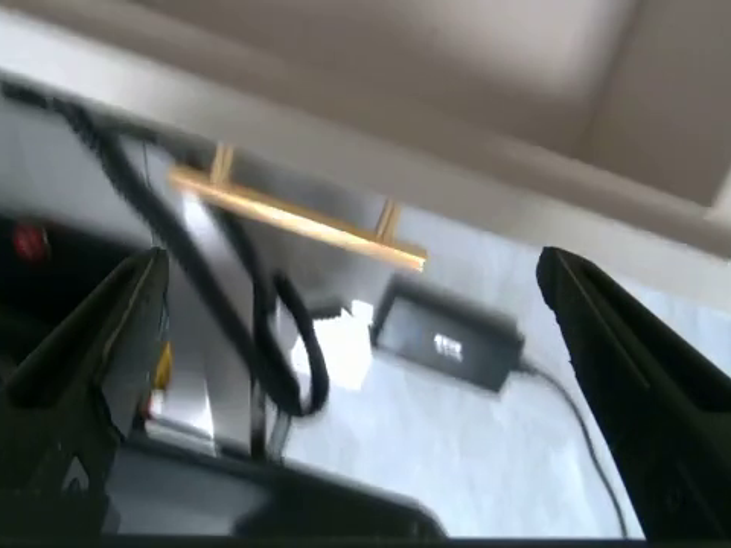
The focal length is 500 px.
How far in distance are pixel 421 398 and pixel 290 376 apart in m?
0.350

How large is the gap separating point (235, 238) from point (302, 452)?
0.506 metres

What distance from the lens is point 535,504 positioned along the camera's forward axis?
0.895 metres

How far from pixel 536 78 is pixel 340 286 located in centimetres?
46.0

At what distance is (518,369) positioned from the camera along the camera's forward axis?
2.676 ft

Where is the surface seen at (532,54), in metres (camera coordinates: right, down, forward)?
(0.114, -0.152, 0.352)

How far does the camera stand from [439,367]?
799mm

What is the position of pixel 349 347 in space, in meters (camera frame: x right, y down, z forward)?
(-0.028, 0.117, 0.789)

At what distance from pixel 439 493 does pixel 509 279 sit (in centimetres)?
40.3

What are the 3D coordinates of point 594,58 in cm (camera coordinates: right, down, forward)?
(15.6, -14.9, 35.4)

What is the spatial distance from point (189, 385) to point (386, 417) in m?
0.414

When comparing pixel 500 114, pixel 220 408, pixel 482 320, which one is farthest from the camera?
pixel 482 320

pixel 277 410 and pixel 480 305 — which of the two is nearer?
pixel 277 410

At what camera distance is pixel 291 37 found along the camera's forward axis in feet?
1.105

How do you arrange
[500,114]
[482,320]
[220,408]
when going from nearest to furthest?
[500,114] < [220,408] < [482,320]

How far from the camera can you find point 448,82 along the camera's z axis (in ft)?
1.154

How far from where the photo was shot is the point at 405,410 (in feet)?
2.722

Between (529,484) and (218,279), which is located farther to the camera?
(529,484)

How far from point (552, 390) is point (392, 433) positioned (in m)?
0.270

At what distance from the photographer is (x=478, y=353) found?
79.7cm

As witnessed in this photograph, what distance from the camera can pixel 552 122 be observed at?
0.363m

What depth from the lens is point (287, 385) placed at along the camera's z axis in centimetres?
53.2

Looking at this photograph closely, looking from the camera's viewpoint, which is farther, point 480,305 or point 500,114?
point 480,305
